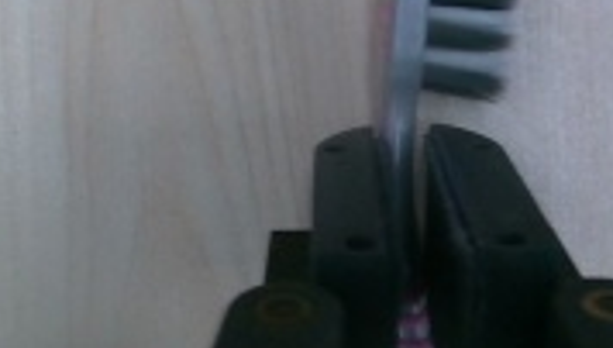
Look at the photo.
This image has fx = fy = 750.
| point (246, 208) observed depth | 114 mm |
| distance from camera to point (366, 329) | 76 mm |
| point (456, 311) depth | 78 mm |
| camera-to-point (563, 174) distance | 109 mm |
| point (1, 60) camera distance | 114 mm |
